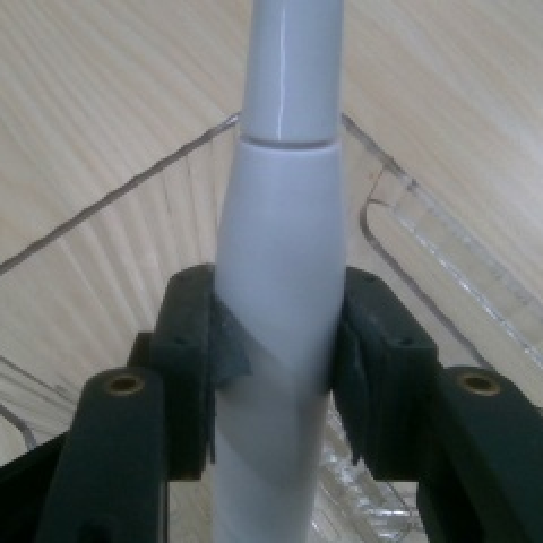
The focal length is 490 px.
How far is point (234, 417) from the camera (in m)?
0.092
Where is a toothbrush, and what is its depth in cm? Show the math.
Location: (281, 247)
Endpoints: (216, 270), (344, 272)
Apparent size = √((344 - 216)² + (272 - 270)²) = 128 px
True size ≈ 2.3 cm
Depth = focal length · true size / apparent size = 490 · 2.3 / 128 = 8.8 cm
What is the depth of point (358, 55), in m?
0.276
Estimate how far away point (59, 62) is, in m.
0.271
